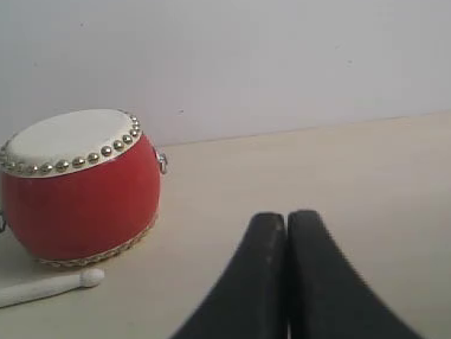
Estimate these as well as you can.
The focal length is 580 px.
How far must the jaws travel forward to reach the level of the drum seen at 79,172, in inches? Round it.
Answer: Approximately 13 inches.
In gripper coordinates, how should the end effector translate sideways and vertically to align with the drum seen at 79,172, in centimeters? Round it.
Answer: Shift 16 centimeters to the left and 15 centimeters down.
